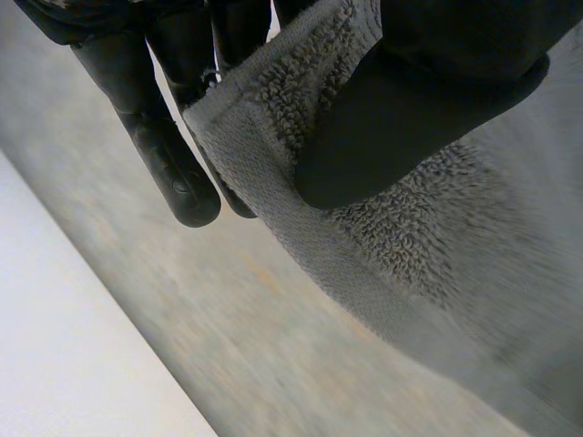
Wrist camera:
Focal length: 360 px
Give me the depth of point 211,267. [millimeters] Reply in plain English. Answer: About 730 mm.
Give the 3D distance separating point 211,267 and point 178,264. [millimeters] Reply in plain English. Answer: Close to 98 mm.
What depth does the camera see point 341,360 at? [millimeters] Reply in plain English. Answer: The depth is 578 mm.
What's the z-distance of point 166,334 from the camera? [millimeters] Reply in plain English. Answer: The depth is 810 mm.
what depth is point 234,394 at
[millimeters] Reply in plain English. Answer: Its depth is about 713 mm.
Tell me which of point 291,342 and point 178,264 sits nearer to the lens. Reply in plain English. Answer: Closer: point 291,342
